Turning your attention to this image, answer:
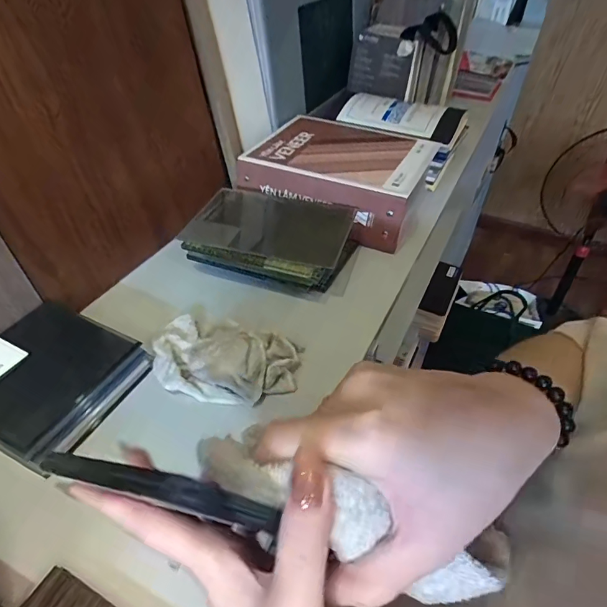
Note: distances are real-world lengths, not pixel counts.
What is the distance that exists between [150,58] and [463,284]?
4.650ft

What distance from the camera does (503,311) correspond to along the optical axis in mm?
1554

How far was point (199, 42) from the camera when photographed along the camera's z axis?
0.51m

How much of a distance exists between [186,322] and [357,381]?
0.28m

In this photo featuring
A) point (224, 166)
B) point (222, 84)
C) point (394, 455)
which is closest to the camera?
point (394, 455)

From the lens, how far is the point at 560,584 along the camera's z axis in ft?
0.58

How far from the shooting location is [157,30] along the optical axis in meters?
0.46

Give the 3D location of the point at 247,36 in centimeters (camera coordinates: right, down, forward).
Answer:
(-7.7, -36.8, 58.6)

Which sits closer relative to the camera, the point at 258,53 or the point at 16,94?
the point at 16,94

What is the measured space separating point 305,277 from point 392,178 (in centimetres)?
18.8

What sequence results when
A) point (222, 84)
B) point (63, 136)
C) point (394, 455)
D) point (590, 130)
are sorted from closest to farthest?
1. point (394, 455)
2. point (63, 136)
3. point (222, 84)
4. point (590, 130)

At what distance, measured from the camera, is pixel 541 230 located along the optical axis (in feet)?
7.37

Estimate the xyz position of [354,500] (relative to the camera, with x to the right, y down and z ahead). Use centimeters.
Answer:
(1.9, 7.5, 16.1)

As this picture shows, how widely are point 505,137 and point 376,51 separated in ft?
3.78

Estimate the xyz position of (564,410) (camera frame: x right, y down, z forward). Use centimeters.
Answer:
(12.7, 5.2, 20.8)

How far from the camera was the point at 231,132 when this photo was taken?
0.59m

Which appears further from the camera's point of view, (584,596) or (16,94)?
(16,94)

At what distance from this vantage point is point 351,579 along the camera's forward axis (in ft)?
0.55

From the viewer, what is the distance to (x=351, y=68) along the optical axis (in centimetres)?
75.7

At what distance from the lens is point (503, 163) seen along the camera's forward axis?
175.9cm

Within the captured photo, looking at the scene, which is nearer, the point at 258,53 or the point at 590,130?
the point at 258,53

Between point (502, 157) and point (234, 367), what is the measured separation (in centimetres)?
174.1

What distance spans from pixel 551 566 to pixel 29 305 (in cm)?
43.7
